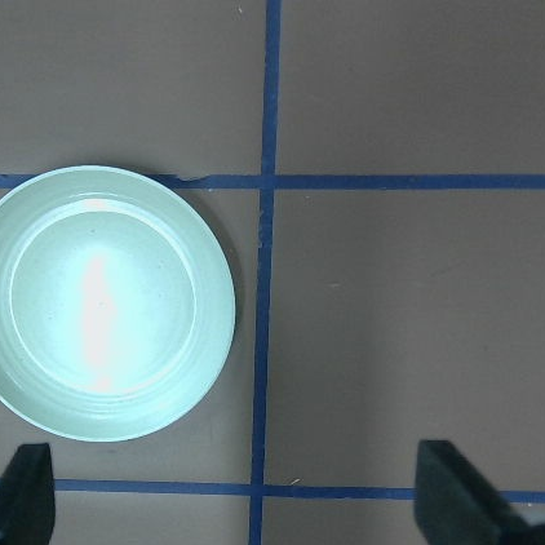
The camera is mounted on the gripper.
aligned with the plate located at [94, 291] within 4.2 centimetres?
Answer: No
Ignoring left-right and up-down, how far ahead of the fingers along the gripper's pointing direction is the plate (cm)? A rough figure will do. Say it as you would aloud.
Answer: Twenty-eight centimetres
